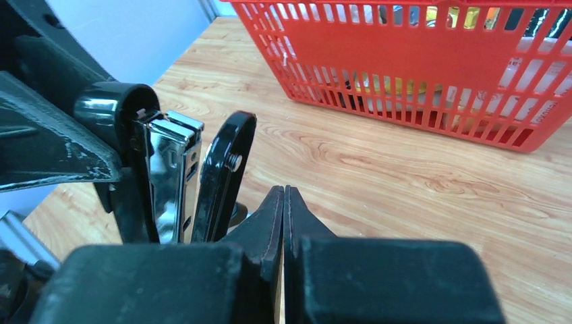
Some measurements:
Query: Between pixel column 19, row 170 and pixel column 514, row 238, which is nearer the lens?
Result: Pixel column 19, row 170
Query: Range to pixel column 258, row 169?
Result: 0.487 m
Query: Camera-to-pixel column 65, row 112 range?
Result: 0.124 m
Query: Report the depth value at pixel column 320, row 43.
Result: 0.376 m
Query: How much distance lies between pixel column 65, row 112 and pixel column 239, row 145, point to point?
Result: 0.078 m
Query: What's the range from the camera to pixel column 239, row 145?
Result: 0.119 m
Query: How far away from the viewer does pixel column 22, row 144 sit?
Result: 0.116 m
